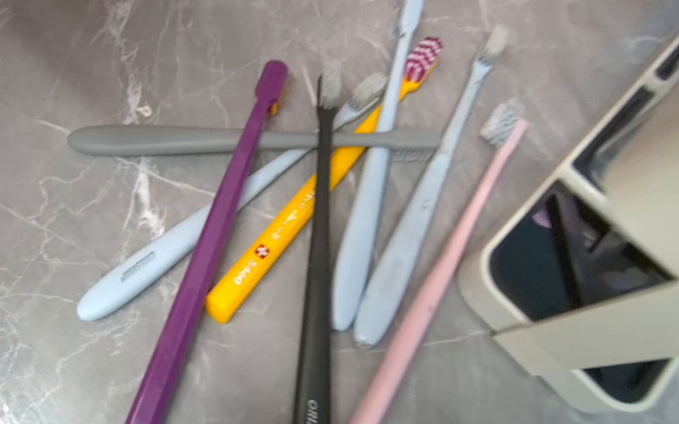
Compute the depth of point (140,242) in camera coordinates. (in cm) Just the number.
17.8
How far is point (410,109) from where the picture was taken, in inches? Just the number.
9.6
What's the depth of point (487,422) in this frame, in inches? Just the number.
7.3
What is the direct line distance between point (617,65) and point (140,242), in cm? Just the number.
28.4
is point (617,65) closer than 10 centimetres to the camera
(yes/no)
No.
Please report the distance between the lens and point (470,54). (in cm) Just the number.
27.0
